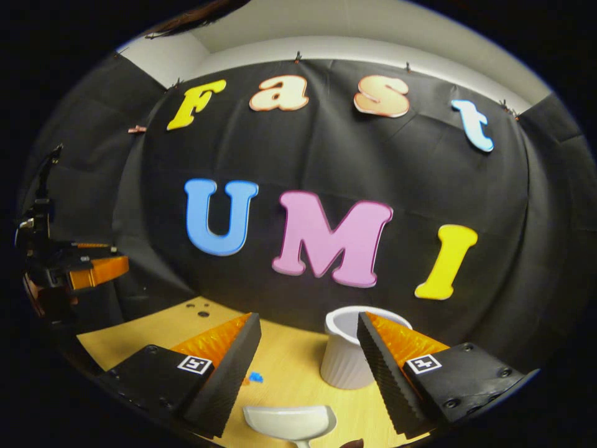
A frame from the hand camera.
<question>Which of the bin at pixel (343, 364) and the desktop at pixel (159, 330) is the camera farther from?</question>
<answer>The desktop.</answer>
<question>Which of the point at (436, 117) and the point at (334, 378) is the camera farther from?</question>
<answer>The point at (436, 117).</answer>
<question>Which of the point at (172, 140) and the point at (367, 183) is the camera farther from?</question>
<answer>The point at (172, 140).</answer>
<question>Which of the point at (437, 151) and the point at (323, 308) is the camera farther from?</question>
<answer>The point at (323, 308).</answer>
